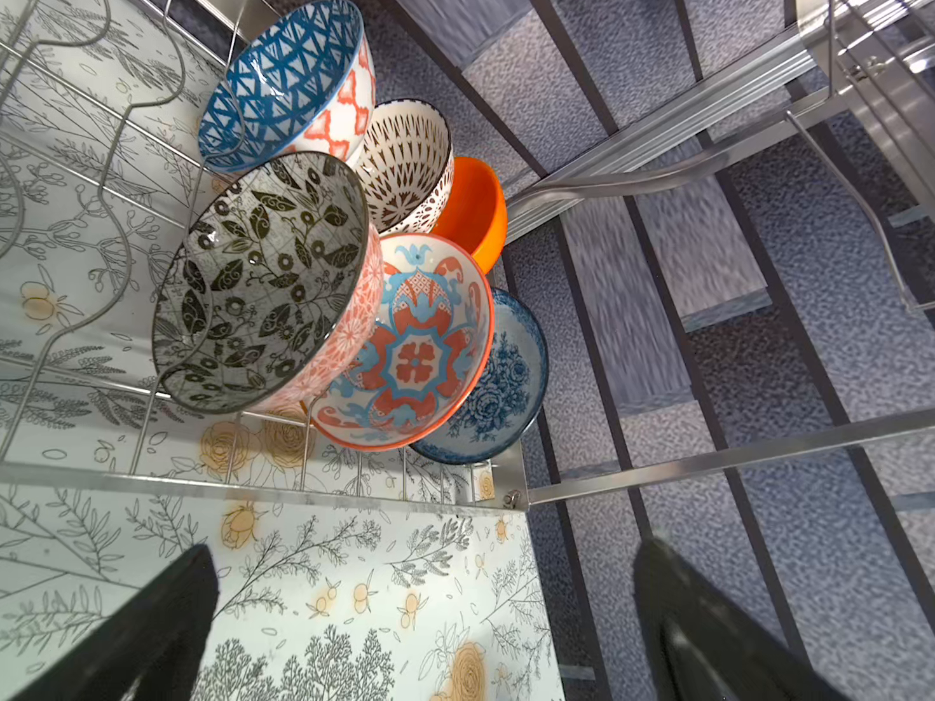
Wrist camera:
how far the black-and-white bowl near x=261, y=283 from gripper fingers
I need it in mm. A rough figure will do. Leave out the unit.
167
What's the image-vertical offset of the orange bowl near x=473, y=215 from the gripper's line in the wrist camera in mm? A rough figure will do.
up by 4
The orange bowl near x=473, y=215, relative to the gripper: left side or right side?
right
